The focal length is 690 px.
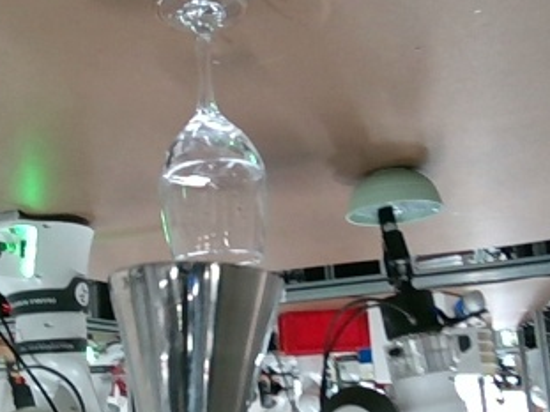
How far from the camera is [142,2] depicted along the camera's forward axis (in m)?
0.514

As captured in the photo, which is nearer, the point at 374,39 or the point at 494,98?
the point at 374,39

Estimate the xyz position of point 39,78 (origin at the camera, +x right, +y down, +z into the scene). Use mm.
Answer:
(-210, -113, 609)

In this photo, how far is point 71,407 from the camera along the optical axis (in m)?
0.981

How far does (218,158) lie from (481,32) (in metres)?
0.264

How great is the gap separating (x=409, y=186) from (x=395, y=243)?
0.104 meters

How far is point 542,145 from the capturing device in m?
0.925

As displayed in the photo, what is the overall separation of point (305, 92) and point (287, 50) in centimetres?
9.3

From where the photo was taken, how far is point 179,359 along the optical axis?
137 millimetres

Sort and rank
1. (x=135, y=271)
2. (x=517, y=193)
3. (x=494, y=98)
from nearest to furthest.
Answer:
(x=135, y=271), (x=494, y=98), (x=517, y=193)

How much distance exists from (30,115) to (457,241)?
3.450ft

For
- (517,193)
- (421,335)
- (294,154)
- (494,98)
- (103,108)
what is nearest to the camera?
(103,108)

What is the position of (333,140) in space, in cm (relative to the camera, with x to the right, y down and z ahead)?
(6.8, -7.6, 83.2)

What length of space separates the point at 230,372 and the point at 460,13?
0.500 m

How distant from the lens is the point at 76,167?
2.750ft

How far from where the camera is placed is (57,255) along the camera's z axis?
1033 mm

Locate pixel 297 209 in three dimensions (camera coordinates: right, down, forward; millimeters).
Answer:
(36, 7, 1138)

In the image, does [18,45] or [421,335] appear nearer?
[18,45]

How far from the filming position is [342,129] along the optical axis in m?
0.801

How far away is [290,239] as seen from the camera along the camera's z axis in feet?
4.424

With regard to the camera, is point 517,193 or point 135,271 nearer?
point 135,271

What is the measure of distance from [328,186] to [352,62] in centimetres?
39.7

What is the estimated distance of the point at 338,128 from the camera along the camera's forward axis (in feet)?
2.605
